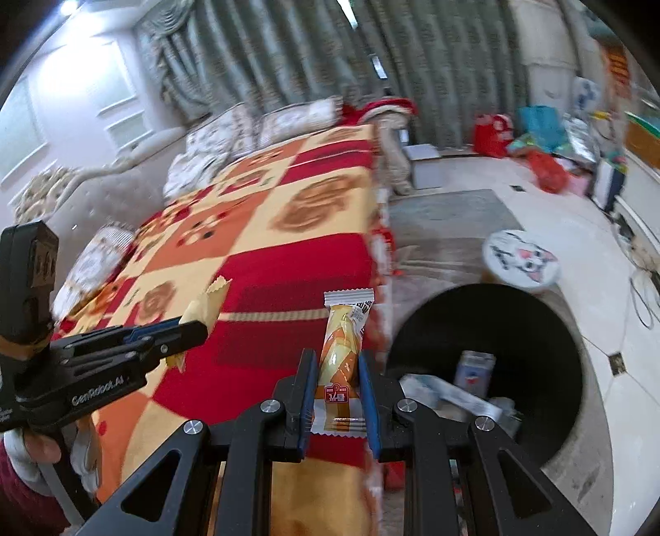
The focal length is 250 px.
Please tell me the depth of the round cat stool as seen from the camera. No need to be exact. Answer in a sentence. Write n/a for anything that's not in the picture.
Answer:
From the viewpoint of this photo, the round cat stool is 60 cm away.
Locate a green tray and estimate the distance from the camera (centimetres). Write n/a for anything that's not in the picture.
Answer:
n/a
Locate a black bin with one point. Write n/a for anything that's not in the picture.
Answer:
x=548, y=330
